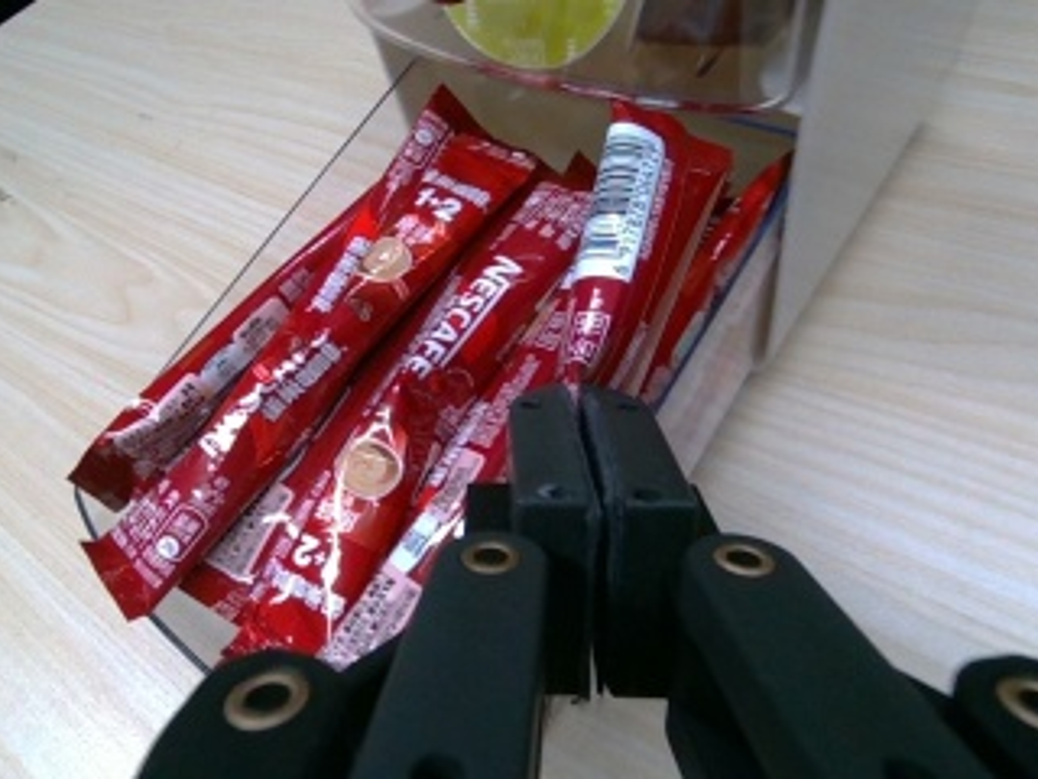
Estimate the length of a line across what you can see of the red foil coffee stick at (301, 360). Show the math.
Real span ≈ 14.9 cm
Edges: (108, 589), (488, 142)
Span in pixels = √((488 - 108)² + (589 - 142)²) = 587 px
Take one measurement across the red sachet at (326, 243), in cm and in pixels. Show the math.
Real span ≈ 14.4 cm
Edges: (91, 495), (457, 104)
Span in pixels = √((457 - 91)² + (495 - 104)²) = 536 px
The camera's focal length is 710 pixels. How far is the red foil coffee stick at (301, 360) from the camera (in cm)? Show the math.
Distance = focal length · real span / span in pixels = 710 · 14.9 / 587 = 18.0 cm
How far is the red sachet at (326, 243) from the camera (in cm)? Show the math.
Distance = focal length · real span / span in pixels = 710 · 14.4 / 536 = 19.1 cm
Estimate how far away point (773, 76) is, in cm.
13.4
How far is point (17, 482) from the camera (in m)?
0.263
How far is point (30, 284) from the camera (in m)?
0.329
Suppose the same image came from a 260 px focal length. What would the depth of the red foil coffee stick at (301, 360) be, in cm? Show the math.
Distance = focal length · real span / span in pixels = 260 · 14.9 / 587 = 6.6 cm
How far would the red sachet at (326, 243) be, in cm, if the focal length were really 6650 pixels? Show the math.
Distance = focal length · real span / span in pixels = 6650 · 14.4 / 536 = 178.7 cm
